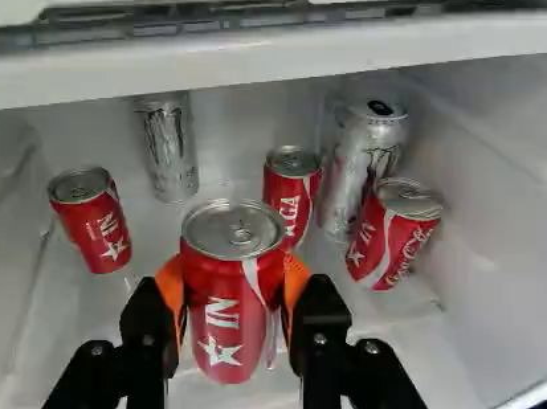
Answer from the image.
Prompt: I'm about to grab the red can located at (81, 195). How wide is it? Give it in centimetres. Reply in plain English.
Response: Maybe 5.3 centimeters.

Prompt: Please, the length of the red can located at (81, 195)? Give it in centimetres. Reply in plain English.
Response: That's around 10.6 centimeters.

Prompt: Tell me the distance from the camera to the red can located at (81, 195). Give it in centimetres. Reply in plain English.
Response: It's 27.9 centimeters away.

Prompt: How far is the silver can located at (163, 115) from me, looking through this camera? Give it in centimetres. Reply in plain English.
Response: Estimated at 33.4 centimeters.

